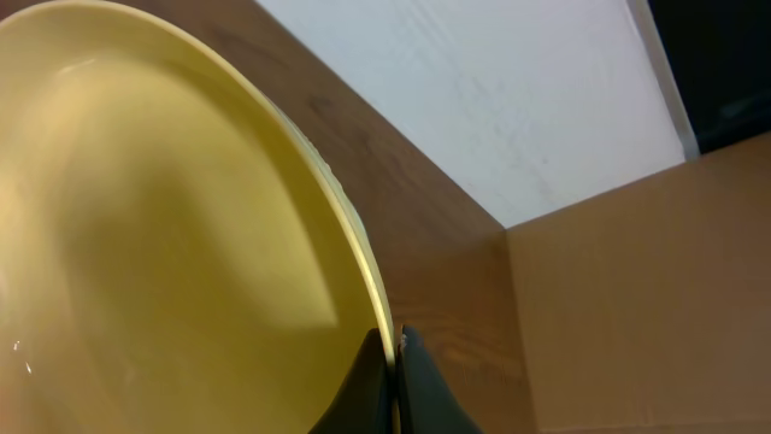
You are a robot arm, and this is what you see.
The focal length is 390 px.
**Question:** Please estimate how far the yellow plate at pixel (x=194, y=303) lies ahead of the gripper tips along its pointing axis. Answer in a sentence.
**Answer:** Along where the gripper points, the separation between its tips and the yellow plate is 0.025 meters.

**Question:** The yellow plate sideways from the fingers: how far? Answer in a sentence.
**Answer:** The left/right displacement of the yellow plate relative to the tool tip is 0.057 meters left.

